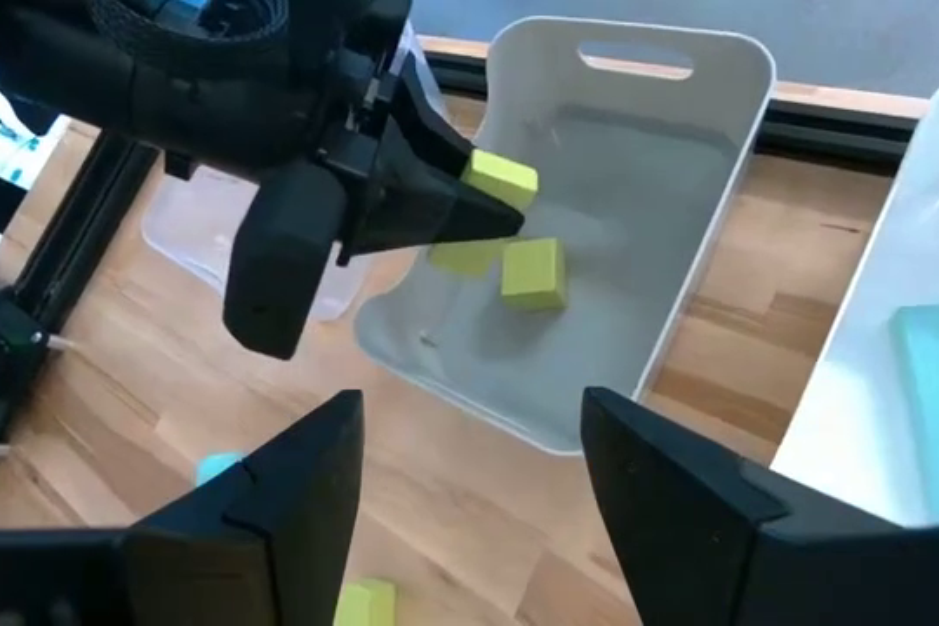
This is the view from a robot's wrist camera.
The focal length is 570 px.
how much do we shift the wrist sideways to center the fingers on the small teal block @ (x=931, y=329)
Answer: right: 0.20 m
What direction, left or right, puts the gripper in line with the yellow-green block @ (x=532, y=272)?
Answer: right
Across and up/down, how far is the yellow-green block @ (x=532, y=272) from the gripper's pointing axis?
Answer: right: 0.05 m, down: 0.03 m
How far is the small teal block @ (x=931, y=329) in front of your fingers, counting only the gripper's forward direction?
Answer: 0.12 m
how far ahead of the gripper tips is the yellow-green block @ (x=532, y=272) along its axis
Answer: 0.20 m
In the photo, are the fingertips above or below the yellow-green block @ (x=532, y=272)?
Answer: below
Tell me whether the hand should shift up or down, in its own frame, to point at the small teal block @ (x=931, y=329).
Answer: down
